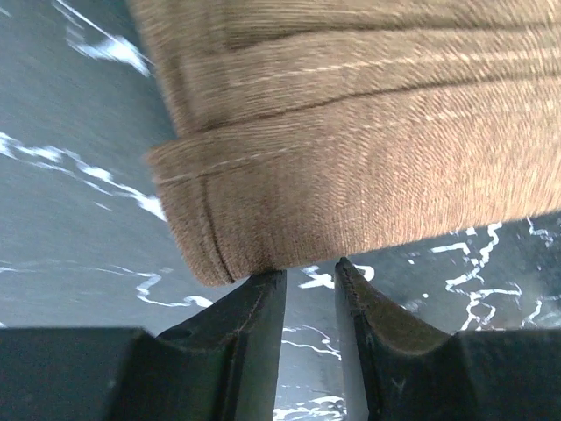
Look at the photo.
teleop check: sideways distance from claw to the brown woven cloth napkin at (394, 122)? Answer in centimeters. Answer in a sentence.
I'd say 2.4 cm to the right.
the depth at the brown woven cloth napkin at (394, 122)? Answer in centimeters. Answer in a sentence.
The brown woven cloth napkin at (394, 122) sits about 10.1 cm away.
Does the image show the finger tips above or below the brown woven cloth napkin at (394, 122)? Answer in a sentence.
In the image, the finger tips are below the brown woven cloth napkin at (394, 122).
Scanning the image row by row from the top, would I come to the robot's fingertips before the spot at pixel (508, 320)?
Yes.
